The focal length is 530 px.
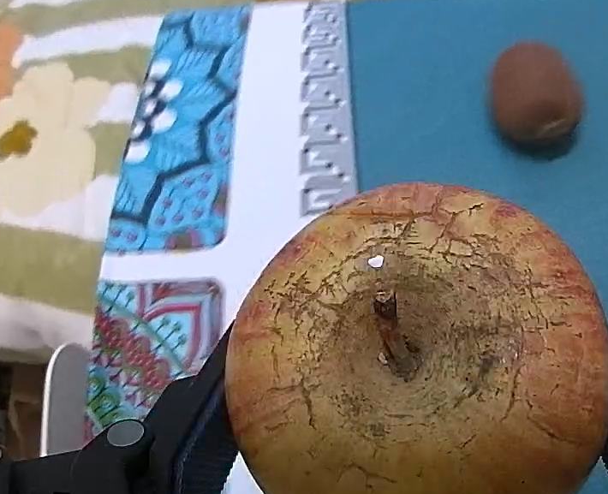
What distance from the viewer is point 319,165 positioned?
26.3 centimetres

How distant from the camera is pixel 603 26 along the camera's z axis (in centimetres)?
28.5

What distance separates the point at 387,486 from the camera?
6.9 centimetres

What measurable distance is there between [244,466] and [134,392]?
58 millimetres

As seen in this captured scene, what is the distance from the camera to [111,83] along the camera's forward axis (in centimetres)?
59.8

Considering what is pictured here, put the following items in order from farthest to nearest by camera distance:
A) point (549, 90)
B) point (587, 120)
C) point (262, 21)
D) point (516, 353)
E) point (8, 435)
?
point (8, 435), point (262, 21), point (587, 120), point (549, 90), point (516, 353)

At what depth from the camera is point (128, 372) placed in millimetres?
226

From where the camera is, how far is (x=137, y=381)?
224 millimetres

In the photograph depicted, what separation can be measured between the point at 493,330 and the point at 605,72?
273 millimetres

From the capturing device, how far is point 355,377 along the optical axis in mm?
74

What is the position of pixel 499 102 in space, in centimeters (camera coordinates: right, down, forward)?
(9.4, -7.0, 23.7)

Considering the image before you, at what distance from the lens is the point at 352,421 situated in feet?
0.24

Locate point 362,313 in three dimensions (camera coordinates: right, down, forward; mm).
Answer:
(8, 10, 78)

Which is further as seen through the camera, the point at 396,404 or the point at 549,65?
the point at 549,65

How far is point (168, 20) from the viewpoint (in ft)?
1.10

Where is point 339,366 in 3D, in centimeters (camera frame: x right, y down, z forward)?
(0.5, 1.7, 7.6)

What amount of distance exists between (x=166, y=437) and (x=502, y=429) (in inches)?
2.04

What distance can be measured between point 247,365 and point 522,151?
0.706ft

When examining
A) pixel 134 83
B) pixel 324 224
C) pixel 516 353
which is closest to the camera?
pixel 516 353

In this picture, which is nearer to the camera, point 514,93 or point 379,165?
point 514,93

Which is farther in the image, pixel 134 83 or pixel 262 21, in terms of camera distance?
pixel 134 83

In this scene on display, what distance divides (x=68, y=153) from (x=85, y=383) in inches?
16.04
